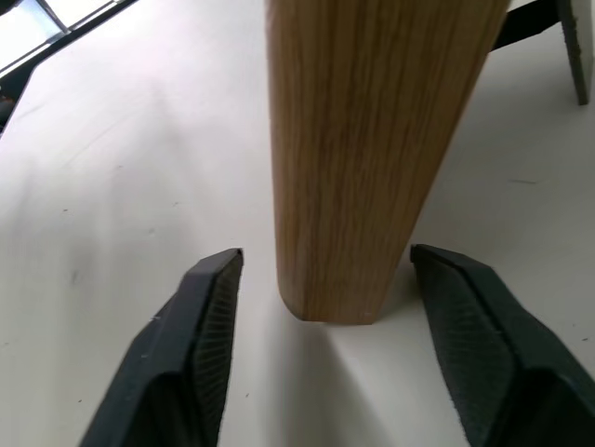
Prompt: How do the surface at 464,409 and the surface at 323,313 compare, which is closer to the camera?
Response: The surface at 464,409

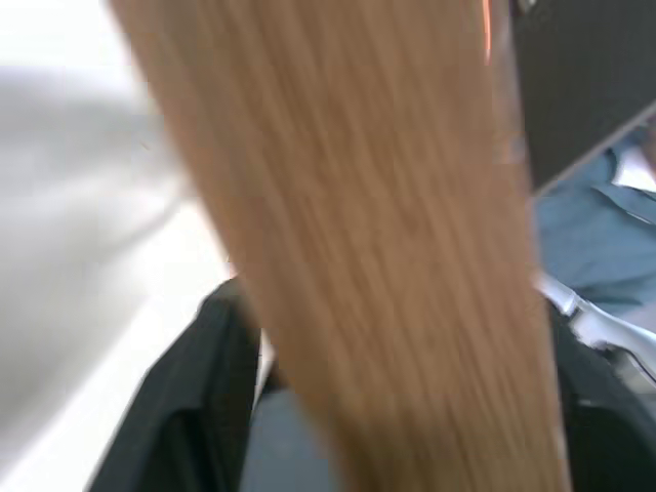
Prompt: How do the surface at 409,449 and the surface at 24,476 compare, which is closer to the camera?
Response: The surface at 409,449

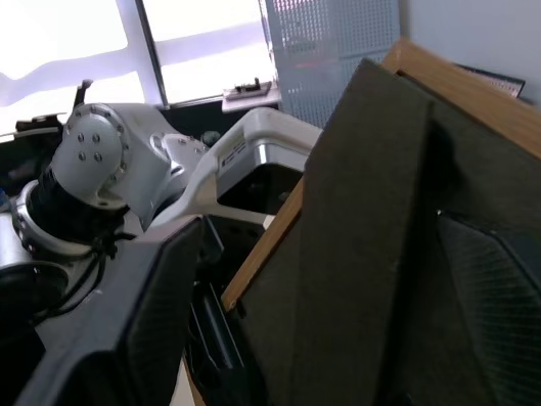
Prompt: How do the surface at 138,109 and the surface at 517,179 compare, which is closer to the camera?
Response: The surface at 517,179

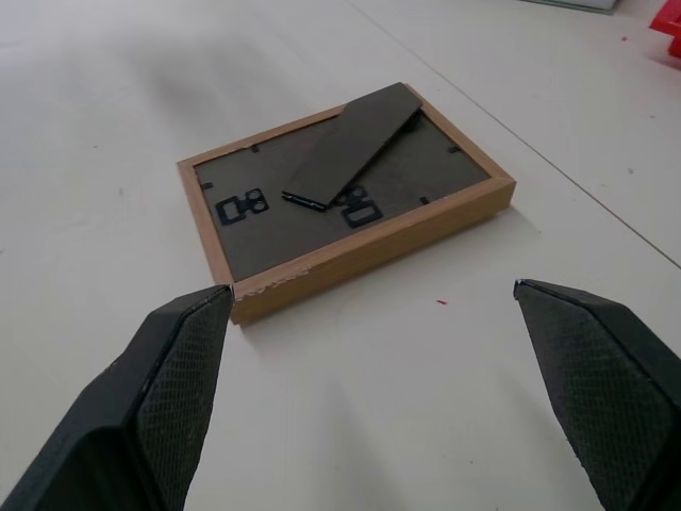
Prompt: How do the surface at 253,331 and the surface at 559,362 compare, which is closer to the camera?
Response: The surface at 559,362

